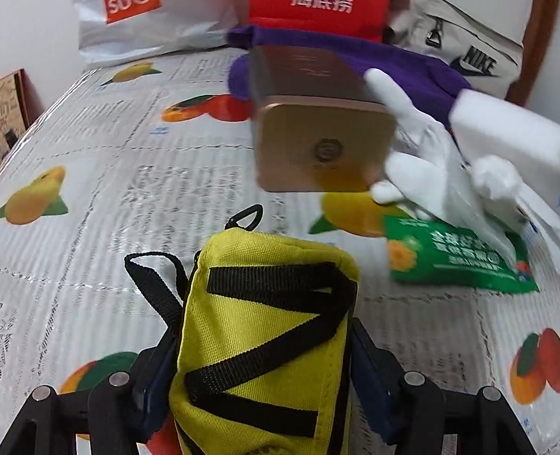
farther from viewpoint the surface at (x=302, y=385) vs the surface at (x=183, y=164): the surface at (x=183, y=164)
sensor-to-surface at (x=387, y=208) distance: 18.1 cm
farther from camera (the surface at (x=210, y=20) vs the surface at (x=290, y=299)): the surface at (x=210, y=20)
camera range to the surface at (x=58, y=285): 12.2 cm
measured depth of the surface at (x=328, y=150): 16.0 cm
est. distance the surface at (x=328, y=150) to the surface at (x=290, y=299): 9.4 cm
